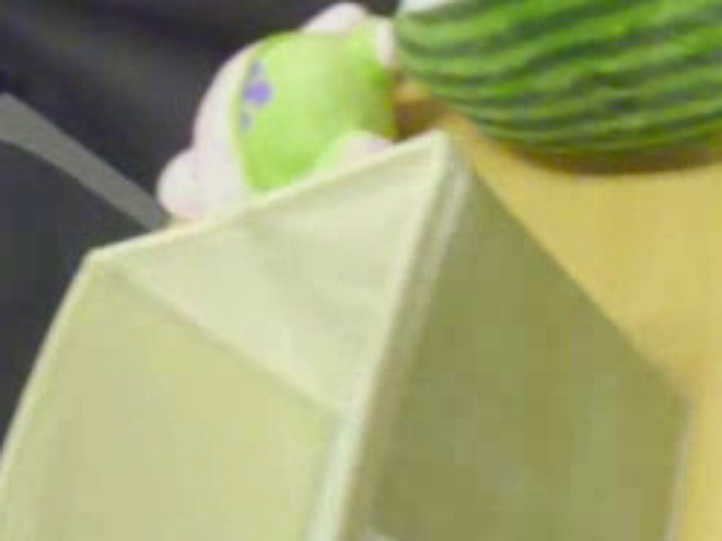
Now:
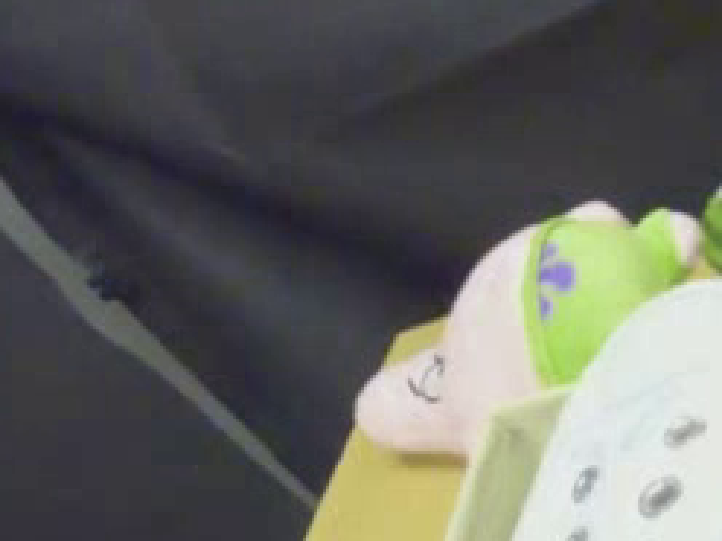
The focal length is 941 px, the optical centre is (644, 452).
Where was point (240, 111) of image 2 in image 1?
out of view
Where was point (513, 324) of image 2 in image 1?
[224, 134]
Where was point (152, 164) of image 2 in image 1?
out of view
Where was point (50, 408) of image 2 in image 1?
out of view
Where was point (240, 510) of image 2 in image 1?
hidden
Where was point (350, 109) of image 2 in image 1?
out of view
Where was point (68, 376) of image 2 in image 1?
out of view
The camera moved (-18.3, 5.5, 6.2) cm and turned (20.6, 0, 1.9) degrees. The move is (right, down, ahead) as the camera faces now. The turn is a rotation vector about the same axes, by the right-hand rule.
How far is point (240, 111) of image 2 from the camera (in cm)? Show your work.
Match in image 1: out of view, so can't triangulate
Estimated depth ~ 65.2 cm
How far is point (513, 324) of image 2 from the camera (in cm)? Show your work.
Match in image 1: (224, 134)
Lens distortion: too large to triangulate
Estimated depth ~ 44.9 cm
